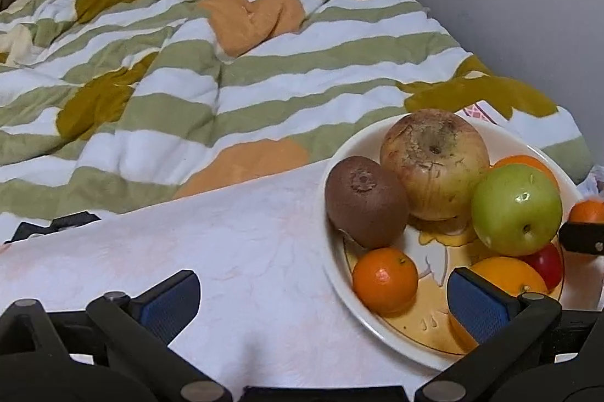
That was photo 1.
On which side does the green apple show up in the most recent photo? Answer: Right.
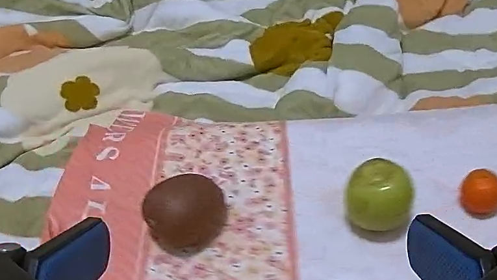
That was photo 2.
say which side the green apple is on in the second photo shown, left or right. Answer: Right.
